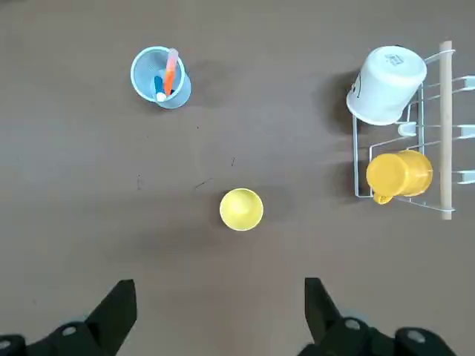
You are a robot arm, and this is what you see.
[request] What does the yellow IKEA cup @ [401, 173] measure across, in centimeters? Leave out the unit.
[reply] 9.7
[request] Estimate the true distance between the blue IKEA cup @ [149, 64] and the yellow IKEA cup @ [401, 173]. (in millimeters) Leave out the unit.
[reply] 447
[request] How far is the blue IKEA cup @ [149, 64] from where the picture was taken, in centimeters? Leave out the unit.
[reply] 50.1
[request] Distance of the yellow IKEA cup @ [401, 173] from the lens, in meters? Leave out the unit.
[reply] 0.417
